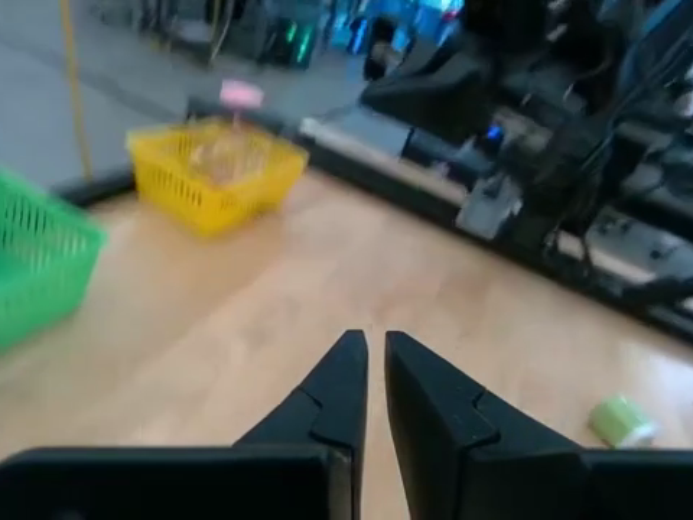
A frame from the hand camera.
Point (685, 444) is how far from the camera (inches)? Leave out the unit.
15.2
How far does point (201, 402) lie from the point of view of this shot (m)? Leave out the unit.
0.279
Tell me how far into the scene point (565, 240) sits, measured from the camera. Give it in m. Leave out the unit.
0.610
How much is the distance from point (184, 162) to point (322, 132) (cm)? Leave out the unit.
29.3
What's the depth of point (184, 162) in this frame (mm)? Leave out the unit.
473
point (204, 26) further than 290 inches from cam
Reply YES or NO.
NO
